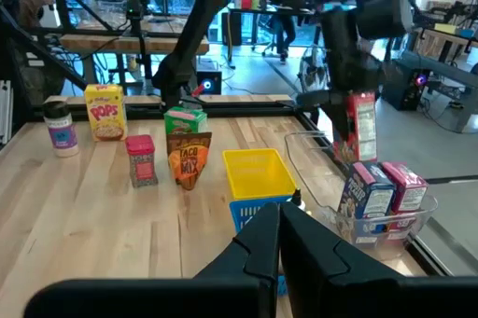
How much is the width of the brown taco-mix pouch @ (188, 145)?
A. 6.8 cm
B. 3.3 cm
A
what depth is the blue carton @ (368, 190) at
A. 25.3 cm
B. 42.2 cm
B
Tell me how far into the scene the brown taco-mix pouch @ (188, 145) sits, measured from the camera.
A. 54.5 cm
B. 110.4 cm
A
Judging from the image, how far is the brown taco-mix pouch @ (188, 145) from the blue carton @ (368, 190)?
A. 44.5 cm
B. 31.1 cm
B
